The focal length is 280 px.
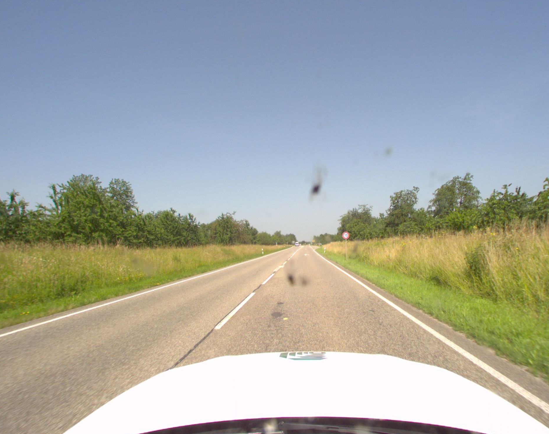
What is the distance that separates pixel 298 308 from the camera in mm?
6803

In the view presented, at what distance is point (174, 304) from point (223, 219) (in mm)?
58318

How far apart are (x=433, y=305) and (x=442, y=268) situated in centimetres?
334

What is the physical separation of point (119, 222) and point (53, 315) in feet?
98.6

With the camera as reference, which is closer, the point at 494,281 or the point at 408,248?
the point at 494,281

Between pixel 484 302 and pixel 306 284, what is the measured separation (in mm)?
6013

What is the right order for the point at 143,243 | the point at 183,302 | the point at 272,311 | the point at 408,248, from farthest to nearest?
the point at 143,243
the point at 408,248
the point at 183,302
the point at 272,311

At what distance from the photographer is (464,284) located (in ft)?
24.7

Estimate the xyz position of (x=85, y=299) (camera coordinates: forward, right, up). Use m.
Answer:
(8.52, -5.39, -2.37)

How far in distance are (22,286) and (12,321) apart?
3646 millimetres

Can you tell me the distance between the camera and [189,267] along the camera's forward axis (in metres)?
18.8

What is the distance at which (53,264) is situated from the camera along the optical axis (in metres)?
11.1

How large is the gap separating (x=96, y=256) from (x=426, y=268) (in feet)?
50.1

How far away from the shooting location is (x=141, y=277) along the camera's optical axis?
1372cm

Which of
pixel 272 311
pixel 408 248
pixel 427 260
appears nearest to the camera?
pixel 272 311

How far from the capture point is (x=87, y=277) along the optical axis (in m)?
11.8

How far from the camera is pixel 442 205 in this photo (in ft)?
151

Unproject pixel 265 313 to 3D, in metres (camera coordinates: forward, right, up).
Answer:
(6.43, -0.19, -2.20)

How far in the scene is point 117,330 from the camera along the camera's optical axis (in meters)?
5.52

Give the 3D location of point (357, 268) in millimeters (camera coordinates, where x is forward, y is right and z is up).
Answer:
(15780, 4828, -2921)

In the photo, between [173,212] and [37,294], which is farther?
[173,212]

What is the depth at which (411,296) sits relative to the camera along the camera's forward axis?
7199mm

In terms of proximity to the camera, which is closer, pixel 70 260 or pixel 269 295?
pixel 269 295
